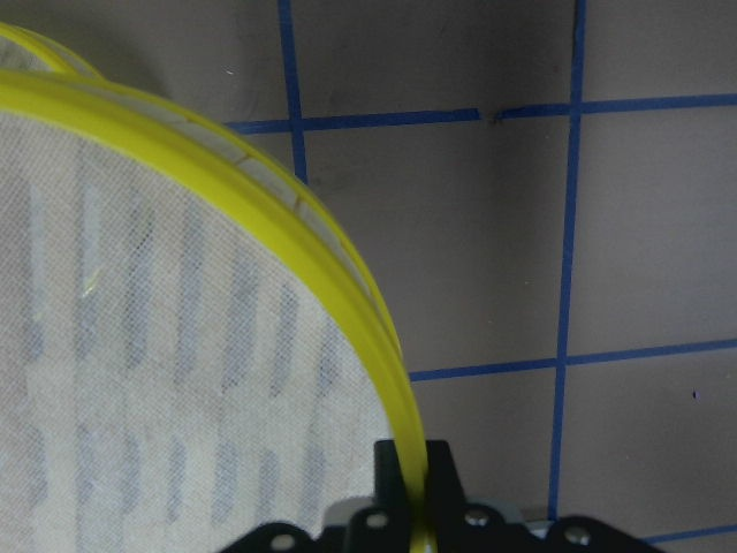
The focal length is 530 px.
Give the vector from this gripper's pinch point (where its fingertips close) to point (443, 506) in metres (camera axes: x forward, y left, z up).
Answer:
(-0.040, -0.005, 0.007)

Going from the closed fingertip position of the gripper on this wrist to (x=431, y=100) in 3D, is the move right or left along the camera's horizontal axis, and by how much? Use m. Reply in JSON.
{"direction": "right", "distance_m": 0.035}

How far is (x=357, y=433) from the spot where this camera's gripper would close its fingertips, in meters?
0.020

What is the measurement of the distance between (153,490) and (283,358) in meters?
0.064

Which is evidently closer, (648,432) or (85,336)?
(85,336)

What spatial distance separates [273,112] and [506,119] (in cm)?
19.4

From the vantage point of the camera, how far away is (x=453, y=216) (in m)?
0.470

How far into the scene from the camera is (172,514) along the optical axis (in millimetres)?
174

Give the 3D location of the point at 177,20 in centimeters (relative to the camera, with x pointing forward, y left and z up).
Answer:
(40.2, 15.0, 19.2)

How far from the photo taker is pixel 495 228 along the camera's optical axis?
478 mm

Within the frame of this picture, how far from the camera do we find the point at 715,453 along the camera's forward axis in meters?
0.580

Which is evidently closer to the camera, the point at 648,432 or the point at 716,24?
the point at 716,24

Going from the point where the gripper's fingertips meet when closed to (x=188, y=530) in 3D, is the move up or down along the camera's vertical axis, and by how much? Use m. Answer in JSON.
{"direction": "down", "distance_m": 0.025}

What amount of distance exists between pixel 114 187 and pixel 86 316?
4.0 centimetres

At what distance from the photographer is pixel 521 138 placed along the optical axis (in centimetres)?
45.6

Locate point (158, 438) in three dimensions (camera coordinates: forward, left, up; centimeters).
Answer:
(16.6, 6.8, -5.2)

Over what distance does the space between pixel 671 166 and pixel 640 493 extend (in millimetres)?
358

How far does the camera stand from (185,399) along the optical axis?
162 mm

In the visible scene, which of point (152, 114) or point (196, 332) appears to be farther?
point (196, 332)

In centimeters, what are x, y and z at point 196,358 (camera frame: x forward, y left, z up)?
(15.8, 5.3, -2.5)

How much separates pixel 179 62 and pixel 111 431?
0.333m

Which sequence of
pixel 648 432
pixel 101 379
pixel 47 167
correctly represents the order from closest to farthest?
1. pixel 47 167
2. pixel 101 379
3. pixel 648 432

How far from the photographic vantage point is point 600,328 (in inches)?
20.42

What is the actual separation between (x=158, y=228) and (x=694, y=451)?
628mm

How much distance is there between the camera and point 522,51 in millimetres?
434

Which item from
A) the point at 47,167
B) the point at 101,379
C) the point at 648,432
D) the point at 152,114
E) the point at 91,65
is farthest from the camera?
the point at 648,432

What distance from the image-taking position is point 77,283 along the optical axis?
14.8 centimetres
